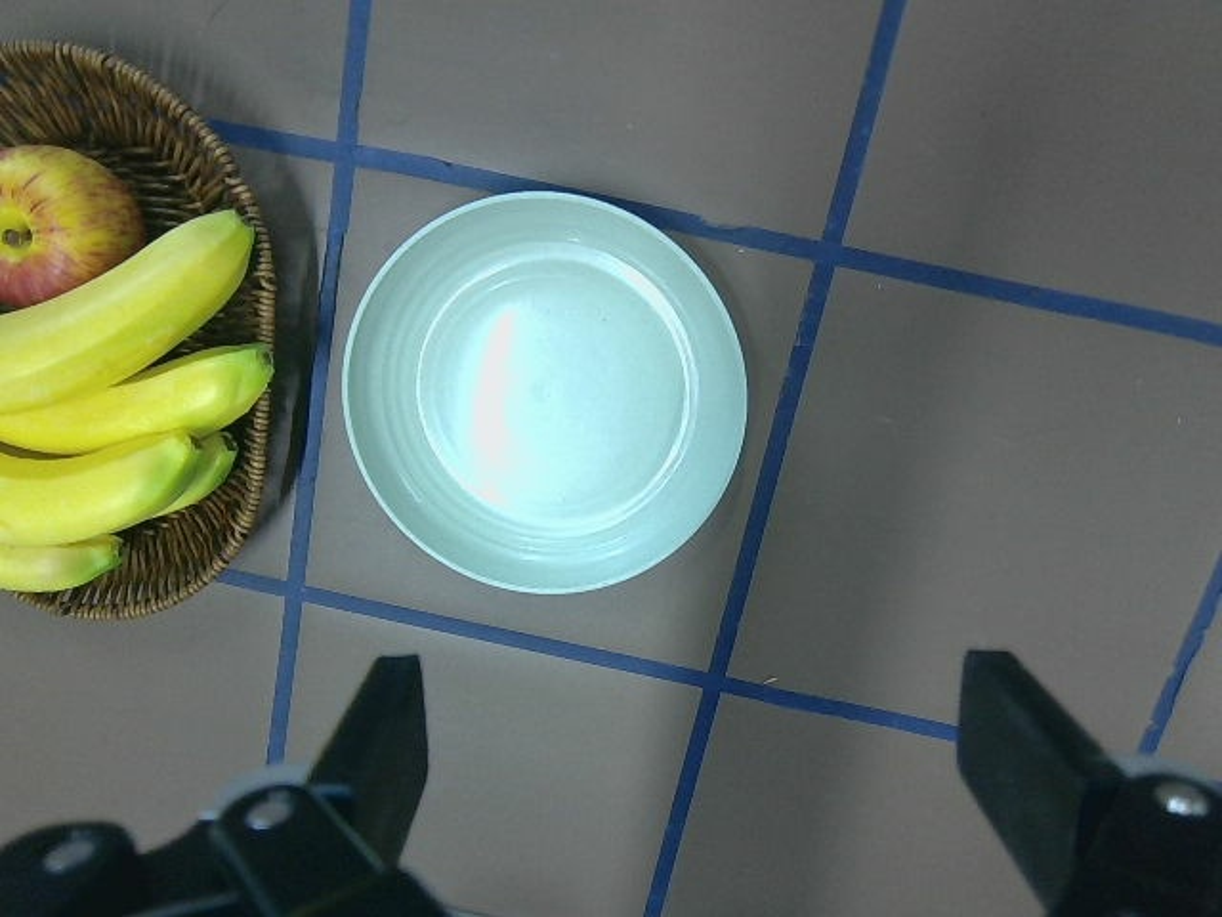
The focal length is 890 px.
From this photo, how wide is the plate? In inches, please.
7.8

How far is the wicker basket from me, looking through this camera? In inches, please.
18.3

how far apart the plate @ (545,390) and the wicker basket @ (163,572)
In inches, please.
8.7

